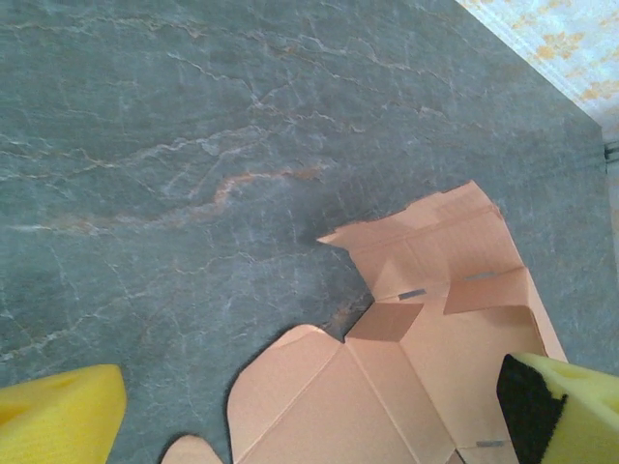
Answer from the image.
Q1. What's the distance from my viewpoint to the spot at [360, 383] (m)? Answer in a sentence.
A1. The camera sees the spot at [360, 383] at a depth of 0.259 m.

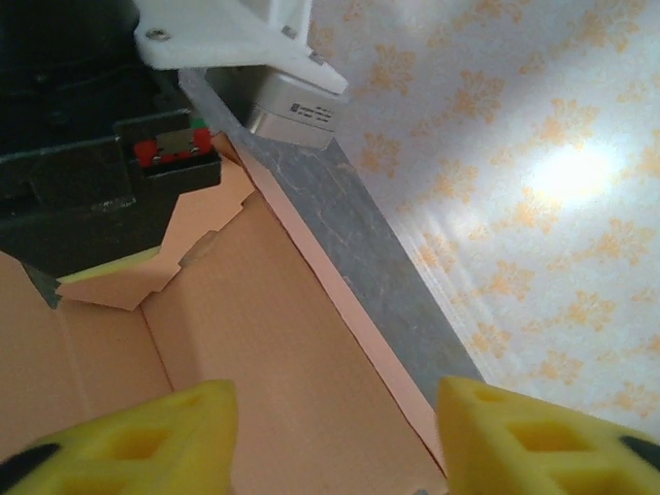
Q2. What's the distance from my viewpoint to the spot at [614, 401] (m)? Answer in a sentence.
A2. The camera sees the spot at [614, 401] at a depth of 0.515 m.

